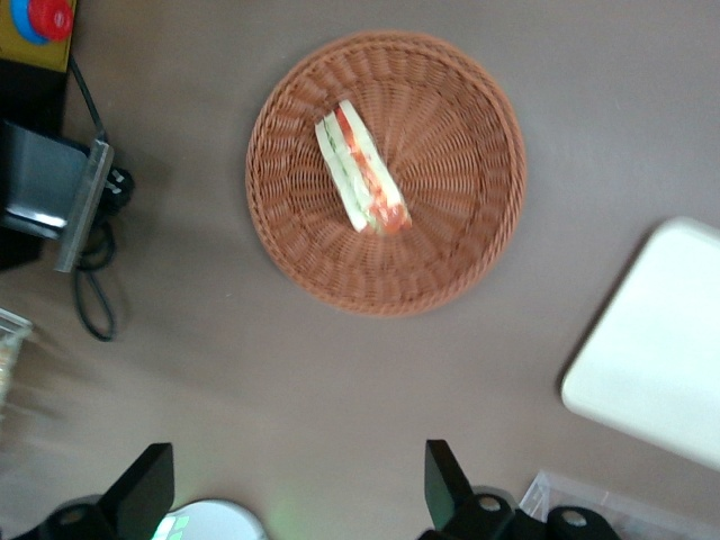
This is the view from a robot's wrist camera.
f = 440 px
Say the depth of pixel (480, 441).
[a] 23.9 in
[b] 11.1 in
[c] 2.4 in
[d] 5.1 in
a
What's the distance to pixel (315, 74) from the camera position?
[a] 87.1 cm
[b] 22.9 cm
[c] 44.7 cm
c
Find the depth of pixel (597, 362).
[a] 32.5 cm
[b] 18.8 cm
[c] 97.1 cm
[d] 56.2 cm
d
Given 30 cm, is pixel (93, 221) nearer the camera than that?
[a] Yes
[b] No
b
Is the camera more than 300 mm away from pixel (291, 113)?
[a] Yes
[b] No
a
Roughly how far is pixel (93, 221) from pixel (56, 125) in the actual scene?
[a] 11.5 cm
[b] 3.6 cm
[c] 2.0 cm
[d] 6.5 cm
a
